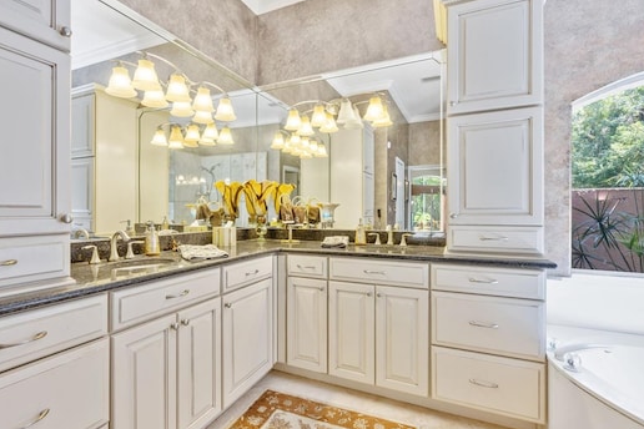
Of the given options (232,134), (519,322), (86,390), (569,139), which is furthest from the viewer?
(232,134)

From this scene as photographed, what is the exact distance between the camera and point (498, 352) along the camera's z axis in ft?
6.17

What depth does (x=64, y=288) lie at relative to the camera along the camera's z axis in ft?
3.52

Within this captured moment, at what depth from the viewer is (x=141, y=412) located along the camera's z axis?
1314 mm

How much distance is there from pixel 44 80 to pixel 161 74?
1.09 m

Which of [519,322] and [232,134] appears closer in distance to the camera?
[519,322]

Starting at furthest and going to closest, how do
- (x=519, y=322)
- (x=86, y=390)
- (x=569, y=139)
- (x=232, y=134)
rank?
(x=232, y=134)
(x=569, y=139)
(x=519, y=322)
(x=86, y=390)

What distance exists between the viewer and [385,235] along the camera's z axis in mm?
2638

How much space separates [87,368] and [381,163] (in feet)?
7.29

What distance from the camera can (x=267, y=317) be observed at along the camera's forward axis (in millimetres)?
2221

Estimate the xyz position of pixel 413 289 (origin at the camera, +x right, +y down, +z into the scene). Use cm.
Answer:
(54, 45, 204)

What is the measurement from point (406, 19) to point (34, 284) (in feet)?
9.43

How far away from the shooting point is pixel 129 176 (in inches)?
75.5

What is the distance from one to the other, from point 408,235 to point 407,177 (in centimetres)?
44

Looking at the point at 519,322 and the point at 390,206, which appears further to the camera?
the point at 390,206

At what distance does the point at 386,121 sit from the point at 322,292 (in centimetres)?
141

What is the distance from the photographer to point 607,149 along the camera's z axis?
2.44m

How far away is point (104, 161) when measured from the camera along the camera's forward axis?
1.78 metres

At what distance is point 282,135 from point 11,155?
7.20ft

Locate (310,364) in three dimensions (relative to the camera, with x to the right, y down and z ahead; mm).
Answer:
(-91, 1021, 2276)

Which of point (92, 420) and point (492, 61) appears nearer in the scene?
point (92, 420)

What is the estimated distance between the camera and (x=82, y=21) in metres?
1.64

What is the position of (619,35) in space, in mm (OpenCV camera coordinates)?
(1851, -1128, 2174)
